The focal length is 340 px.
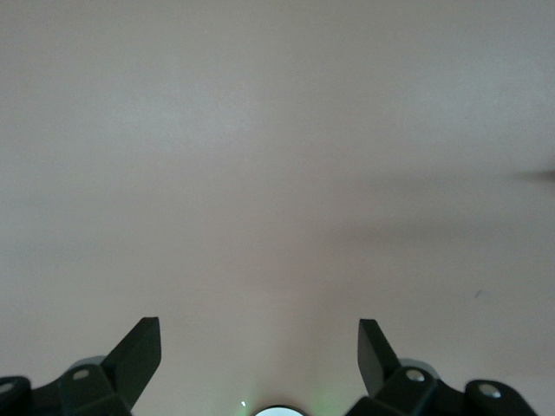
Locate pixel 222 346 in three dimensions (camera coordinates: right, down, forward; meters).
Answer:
(-0.116, 0.270, 0.671)

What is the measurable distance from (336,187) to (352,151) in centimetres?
6.9

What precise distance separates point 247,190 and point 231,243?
0.106 meters

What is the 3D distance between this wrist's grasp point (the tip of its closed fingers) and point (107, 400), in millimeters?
85

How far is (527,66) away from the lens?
53.9cm

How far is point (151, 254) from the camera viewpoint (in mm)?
639

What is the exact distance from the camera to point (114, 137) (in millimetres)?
597

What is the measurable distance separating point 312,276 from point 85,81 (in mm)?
532

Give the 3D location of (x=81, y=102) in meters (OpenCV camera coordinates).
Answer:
(-0.351, -0.193, 0.588)

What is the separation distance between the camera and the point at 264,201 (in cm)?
60.6

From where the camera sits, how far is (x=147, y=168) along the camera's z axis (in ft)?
1.988

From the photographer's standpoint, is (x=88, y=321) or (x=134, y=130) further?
(x=88, y=321)

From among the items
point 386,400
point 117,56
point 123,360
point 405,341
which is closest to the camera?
point 386,400

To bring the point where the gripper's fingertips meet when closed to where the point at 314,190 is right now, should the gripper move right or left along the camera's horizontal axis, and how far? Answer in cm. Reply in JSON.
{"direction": "right", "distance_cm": 7.1}

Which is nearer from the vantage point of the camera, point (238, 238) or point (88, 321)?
point (238, 238)

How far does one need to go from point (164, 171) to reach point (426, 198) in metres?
0.469

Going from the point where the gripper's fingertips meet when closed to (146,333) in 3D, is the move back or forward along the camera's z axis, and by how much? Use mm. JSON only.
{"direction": "back", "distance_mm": 28}

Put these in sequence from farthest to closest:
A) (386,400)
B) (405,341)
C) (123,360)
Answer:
(405,341) → (123,360) → (386,400)

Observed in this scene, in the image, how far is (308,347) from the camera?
66.0 cm

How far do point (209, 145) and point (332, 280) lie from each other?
334 millimetres

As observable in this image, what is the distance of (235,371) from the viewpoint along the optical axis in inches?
26.80

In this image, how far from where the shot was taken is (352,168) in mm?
587

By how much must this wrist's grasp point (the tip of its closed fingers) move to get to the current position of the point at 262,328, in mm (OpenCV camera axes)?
(-25, 168, 494)

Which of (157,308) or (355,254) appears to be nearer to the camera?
(355,254)

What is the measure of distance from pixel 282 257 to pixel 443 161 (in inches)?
13.00

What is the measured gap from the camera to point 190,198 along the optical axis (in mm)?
613

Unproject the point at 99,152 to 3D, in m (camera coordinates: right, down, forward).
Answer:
(-0.327, -0.108, 0.604)
